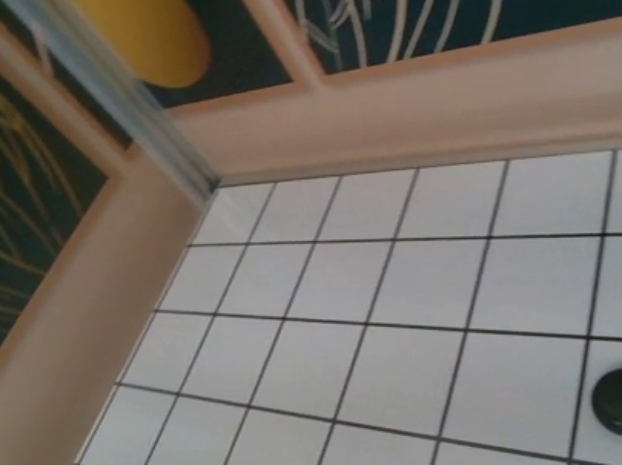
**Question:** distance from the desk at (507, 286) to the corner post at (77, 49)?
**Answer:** 564 mm

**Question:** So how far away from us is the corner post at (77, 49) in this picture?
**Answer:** 745 mm

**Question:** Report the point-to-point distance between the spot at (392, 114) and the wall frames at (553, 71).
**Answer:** 177 mm

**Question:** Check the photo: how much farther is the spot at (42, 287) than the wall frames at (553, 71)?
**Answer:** 144 mm

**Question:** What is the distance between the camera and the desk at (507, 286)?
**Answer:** 527 mm

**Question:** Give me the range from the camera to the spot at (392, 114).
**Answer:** 682 mm

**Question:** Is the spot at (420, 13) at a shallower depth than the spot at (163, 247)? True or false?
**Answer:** True

